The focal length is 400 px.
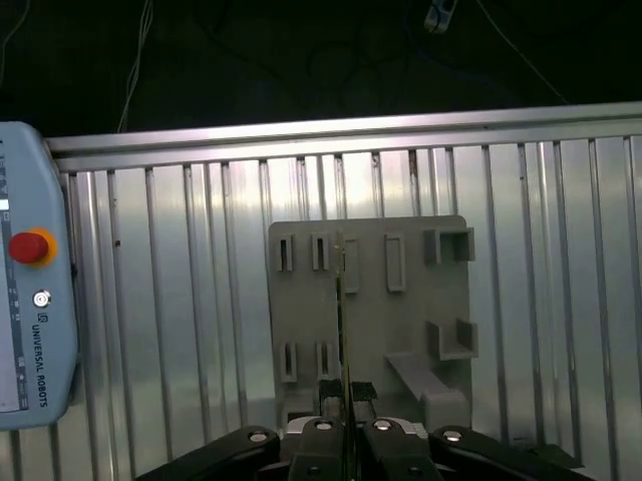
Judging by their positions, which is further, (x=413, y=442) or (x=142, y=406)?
(x=142, y=406)

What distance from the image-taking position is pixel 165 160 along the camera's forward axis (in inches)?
16.30

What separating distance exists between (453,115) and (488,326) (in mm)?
229

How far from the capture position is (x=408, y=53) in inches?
48.54

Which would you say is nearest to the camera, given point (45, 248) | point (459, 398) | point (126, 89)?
point (459, 398)

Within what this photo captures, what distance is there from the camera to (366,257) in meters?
0.413

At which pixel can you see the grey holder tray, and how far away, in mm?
[371, 340], 414 mm

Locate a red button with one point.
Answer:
(29, 246)

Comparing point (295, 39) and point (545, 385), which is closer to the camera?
point (545, 385)

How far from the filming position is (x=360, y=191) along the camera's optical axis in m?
0.422

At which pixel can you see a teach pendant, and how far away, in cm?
(29, 322), 37.6 cm

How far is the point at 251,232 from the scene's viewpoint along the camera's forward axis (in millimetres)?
418

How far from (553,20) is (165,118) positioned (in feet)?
4.150

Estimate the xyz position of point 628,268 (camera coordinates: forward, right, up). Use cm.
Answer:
(43.0, 33.8, -2.4)

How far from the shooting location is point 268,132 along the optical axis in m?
0.418

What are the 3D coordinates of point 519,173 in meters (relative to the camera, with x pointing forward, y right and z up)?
(0.428, 0.216, 0.079)

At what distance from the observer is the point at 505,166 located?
1.401 feet

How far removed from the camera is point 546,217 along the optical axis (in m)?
0.428

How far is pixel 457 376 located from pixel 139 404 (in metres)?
0.335

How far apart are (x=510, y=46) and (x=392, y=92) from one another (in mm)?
410
